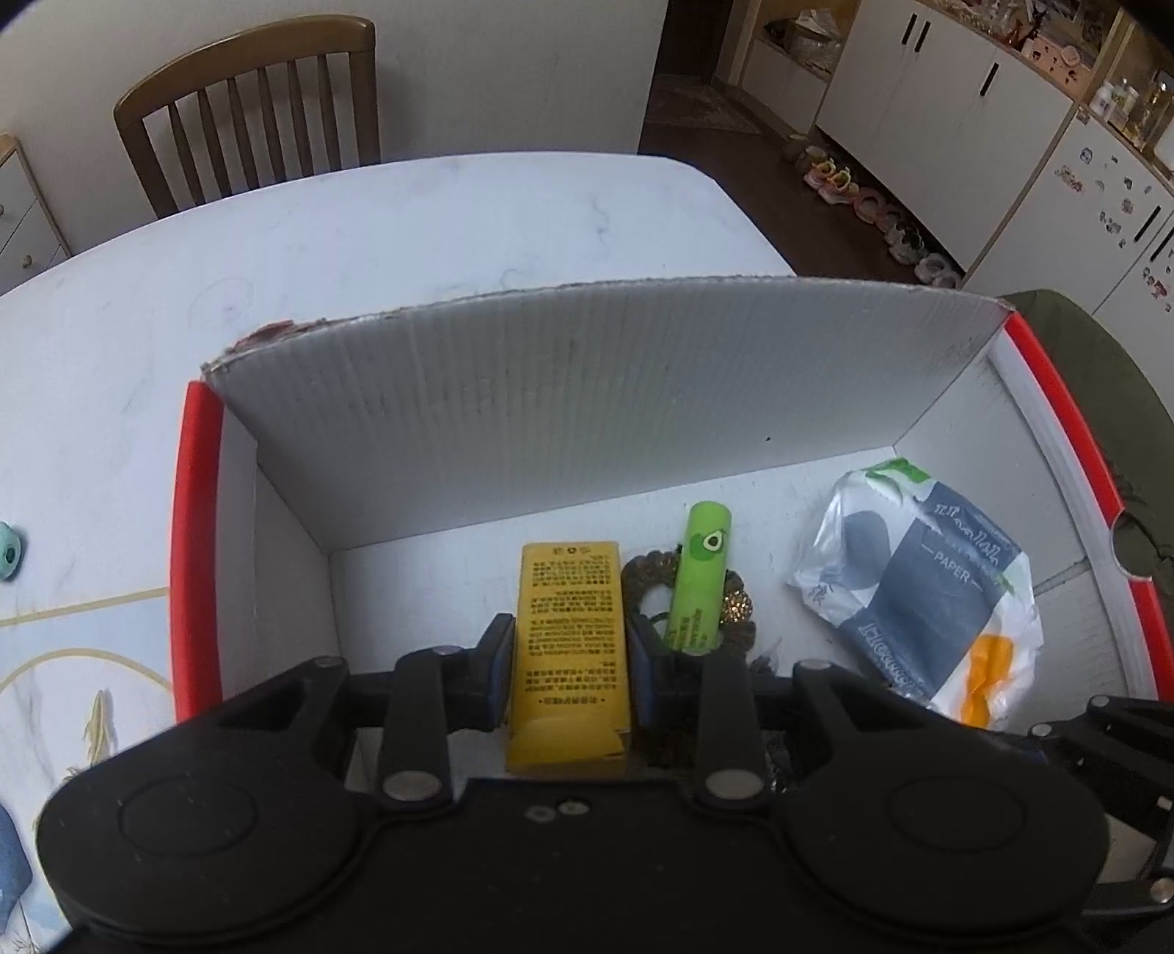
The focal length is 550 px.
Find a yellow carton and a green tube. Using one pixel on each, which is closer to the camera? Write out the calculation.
Yellow carton: at (569, 704), depth ≈ 13.0 cm
Green tube: at (695, 614), depth ≈ 17.2 cm
Depths: 13.0 < 17.2
Closer: yellow carton
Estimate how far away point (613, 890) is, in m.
0.045
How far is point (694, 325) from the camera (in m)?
0.143
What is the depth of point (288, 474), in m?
0.146
